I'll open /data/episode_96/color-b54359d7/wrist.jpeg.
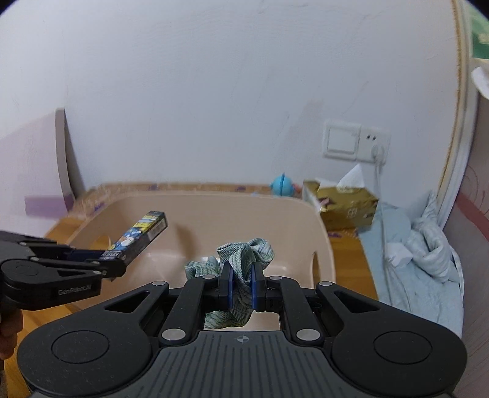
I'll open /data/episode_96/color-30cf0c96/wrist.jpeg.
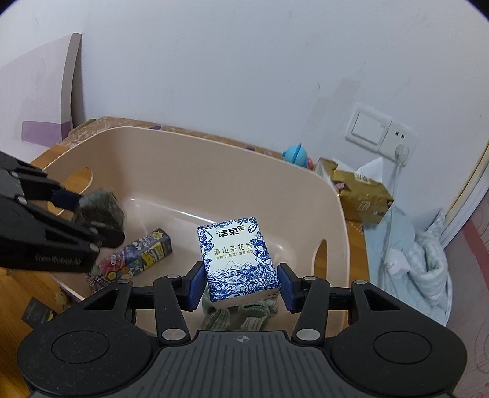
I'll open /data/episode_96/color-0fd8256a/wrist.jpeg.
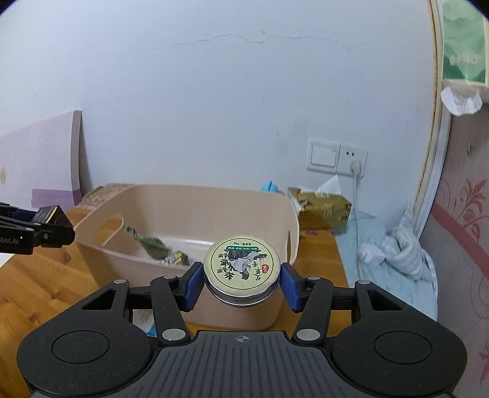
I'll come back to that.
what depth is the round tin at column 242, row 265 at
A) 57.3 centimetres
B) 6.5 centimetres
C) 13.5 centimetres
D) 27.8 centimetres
C)
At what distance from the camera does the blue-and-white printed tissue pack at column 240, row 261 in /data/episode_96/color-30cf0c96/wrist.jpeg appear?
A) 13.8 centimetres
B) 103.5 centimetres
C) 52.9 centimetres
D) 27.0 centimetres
A)
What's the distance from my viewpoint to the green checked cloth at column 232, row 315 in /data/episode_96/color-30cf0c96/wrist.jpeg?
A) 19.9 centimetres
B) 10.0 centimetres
A)
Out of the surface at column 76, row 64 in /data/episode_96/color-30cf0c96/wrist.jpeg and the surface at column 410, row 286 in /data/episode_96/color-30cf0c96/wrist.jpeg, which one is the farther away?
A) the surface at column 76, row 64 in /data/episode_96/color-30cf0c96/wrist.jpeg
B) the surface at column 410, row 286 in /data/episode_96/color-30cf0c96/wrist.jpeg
A)
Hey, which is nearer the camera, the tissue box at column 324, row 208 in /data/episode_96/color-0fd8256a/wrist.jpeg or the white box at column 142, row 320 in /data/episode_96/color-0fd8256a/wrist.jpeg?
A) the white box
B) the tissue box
A)
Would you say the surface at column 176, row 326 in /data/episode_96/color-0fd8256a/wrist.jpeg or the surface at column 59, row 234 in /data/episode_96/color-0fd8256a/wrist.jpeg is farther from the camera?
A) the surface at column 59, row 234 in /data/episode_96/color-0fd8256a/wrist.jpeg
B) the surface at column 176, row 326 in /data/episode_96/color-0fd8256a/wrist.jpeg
A)
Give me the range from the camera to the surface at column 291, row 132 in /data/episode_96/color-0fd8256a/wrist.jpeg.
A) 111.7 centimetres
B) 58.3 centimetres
B)
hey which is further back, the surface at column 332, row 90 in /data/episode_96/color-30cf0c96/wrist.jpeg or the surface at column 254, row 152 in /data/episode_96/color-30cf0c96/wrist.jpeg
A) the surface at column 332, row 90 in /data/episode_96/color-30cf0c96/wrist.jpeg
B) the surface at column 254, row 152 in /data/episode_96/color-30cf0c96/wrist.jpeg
A)
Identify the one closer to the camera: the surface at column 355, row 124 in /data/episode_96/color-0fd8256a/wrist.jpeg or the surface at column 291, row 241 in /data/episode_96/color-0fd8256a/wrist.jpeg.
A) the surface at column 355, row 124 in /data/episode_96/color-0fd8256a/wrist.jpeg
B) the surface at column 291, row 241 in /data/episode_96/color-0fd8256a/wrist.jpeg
B)
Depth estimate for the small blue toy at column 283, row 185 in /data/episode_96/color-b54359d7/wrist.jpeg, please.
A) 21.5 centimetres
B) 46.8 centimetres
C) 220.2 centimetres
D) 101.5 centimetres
B)
